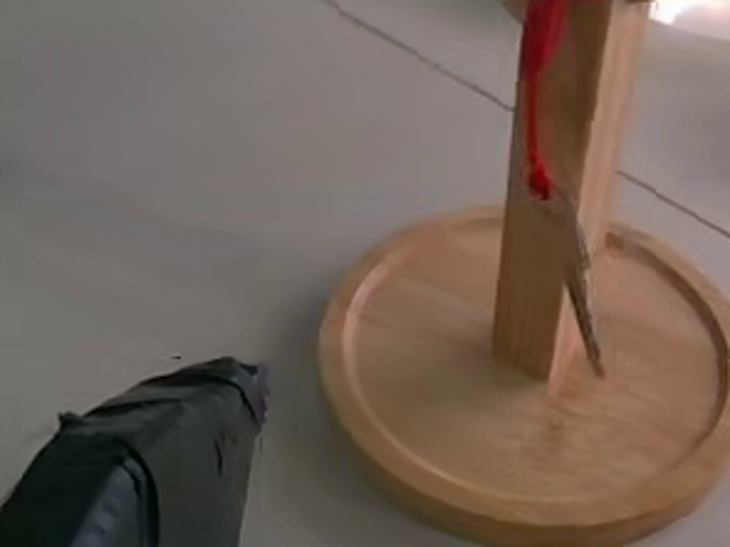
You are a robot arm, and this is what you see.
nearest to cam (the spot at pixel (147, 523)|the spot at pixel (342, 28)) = the spot at pixel (147, 523)
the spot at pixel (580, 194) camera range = 22 centimeters
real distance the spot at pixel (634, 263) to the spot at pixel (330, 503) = 12 centimeters
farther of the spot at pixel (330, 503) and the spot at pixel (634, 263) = the spot at pixel (634, 263)
